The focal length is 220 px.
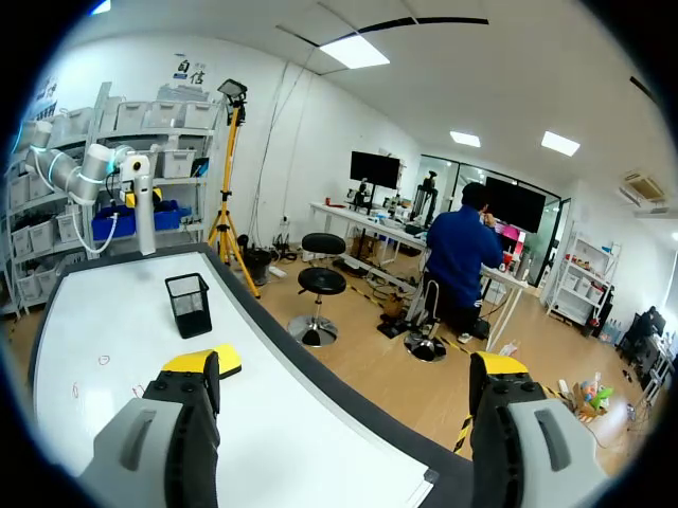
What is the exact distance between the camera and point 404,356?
4.987 ft

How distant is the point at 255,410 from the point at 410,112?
445.2cm

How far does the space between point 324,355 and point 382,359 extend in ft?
1.36

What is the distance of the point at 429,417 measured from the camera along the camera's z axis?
1000mm

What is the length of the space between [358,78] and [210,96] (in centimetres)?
213.4

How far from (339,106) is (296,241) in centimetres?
230.2

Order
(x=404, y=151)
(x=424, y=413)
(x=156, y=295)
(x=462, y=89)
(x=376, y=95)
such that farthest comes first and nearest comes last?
(x=404, y=151) → (x=376, y=95) → (x=462, y=89) → (x=424, y=413) → (x=156, y=295)

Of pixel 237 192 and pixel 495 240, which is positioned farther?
pixel 237 192

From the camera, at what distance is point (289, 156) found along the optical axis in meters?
2.73

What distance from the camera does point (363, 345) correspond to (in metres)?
1.59

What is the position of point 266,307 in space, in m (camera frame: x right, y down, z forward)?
(-0.663, 0.409, 1.784)

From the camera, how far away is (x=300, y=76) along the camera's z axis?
226.0cm

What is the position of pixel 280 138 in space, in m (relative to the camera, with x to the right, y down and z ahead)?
(-0.835, -1.568, 2.507)

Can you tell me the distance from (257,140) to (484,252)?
103.45 inches

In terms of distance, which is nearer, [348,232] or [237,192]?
[237,192]

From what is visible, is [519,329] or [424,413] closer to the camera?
[424,413]

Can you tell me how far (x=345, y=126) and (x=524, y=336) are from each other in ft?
13.25

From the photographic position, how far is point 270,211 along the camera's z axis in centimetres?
283.2

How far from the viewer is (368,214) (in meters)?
2.43

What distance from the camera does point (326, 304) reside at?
203.0 centimetres

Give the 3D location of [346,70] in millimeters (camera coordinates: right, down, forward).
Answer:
(31, -2570, 2235)

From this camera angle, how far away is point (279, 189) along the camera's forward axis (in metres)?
2.81

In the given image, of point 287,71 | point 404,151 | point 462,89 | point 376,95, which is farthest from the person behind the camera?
point 404,151
